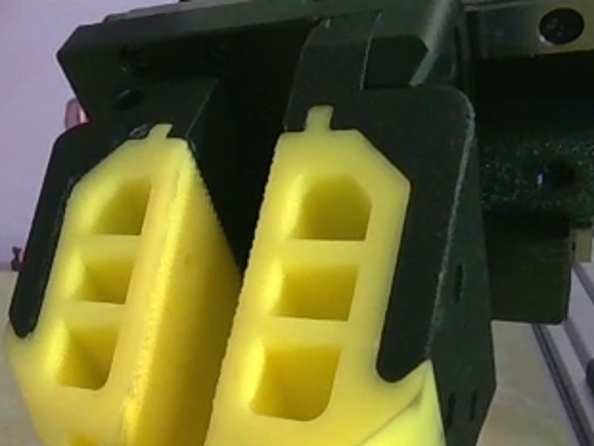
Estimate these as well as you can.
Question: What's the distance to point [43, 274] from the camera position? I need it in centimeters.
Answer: About 11.2 cm.

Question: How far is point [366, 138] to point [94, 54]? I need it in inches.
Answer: Looks like 2.2 in.

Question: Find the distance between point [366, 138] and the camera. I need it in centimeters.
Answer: Close to 10.5 cm.

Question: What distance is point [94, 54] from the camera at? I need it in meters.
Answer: 0.134 m or so.

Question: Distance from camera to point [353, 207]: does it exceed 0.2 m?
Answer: No.

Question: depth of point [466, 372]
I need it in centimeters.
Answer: The camera is 10.7 cm from point [466, 372].

